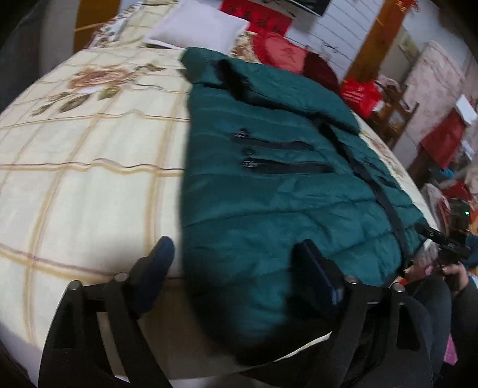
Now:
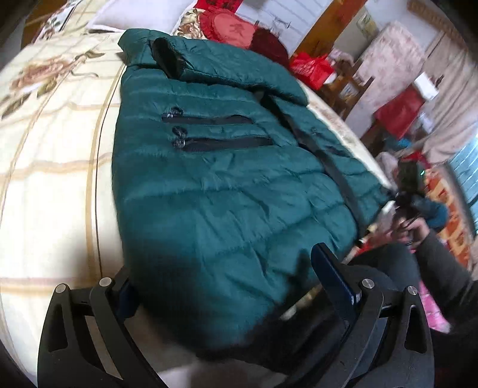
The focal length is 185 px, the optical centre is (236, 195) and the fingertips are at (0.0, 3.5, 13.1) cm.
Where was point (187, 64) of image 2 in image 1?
[251, 88]
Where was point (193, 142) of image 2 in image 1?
[261, 164]
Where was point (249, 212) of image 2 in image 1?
[311, 234]
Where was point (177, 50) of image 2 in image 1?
[241, 73]
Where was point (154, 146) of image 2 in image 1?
[224, 163]
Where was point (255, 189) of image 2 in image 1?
[317, 212]
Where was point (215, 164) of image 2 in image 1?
[281, 186]
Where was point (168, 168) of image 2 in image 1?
[237, 186]
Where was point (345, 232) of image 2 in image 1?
[392, 260]
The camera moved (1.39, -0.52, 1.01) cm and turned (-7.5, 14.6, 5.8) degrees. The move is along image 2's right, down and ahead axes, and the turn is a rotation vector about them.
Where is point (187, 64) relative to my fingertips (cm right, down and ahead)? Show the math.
In image 1: (251, 88)
Lens distortion: too large to triangulate
Depth ≈ 18.8 cm
Right of the camera ≈ -6.4 cm
Down from the camera ≈ -16.9 cm
Offset = (right, down, depth) − fingertips = (-6.4, -16.9, 18.8) − (0.0, 3.5, 13.1) = (-6.4, -20.4, 5.7) cm
Between the fingers? no
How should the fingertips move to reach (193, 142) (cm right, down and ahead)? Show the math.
In image 1: (261, 164)
Lens distortion: too large to triangulate
Depth ≈ 15.1 cm
Right of the camera ≈ -3.7 cm
Down from the camera ≈ -4.5 cm
Offset = (right, down, depth) − fingertips = (-3.7, -4.5, 15.1) − (0.0, 3.5, 13.1) = (-3.7, -8.0, 2.0) cm
Between the fingers? no
